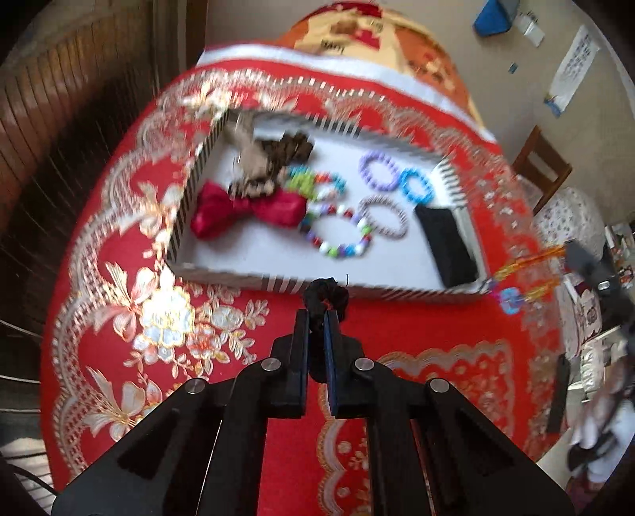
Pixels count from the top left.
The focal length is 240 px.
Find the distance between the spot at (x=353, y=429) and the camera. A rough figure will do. 0.17 m
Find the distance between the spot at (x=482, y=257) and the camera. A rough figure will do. 0.25 m
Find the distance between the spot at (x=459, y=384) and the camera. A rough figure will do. 0.21 m
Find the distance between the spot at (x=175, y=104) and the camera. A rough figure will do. 0.29 m
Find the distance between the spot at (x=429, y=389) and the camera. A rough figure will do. 0.06 m
